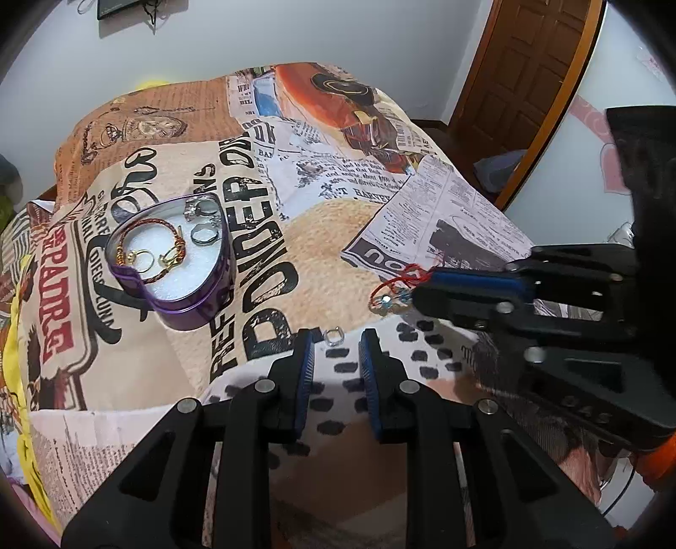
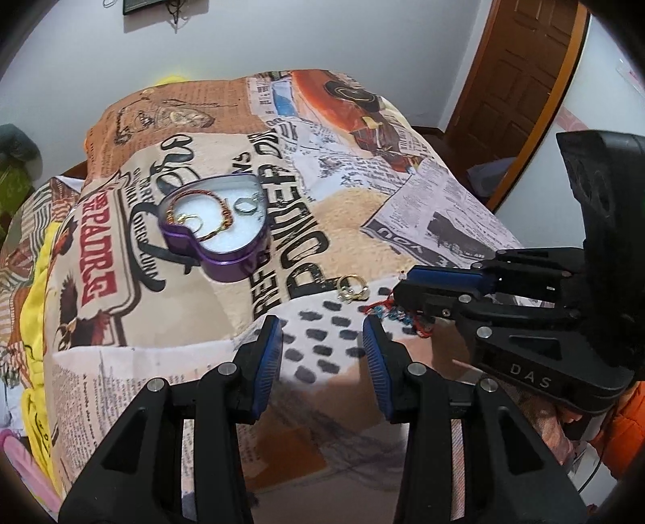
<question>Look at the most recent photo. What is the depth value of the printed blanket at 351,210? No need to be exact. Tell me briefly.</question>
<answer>It's 9 inches away.</answer>
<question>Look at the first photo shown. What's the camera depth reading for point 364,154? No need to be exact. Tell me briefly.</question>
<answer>I'd estimate 14 inches.</answer>
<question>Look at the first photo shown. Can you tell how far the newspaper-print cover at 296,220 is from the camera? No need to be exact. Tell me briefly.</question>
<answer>I'd estimate 8 inches.</answer>
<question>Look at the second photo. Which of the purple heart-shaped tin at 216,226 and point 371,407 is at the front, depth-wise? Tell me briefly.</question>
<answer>The closer one is point 371,407.</answer>
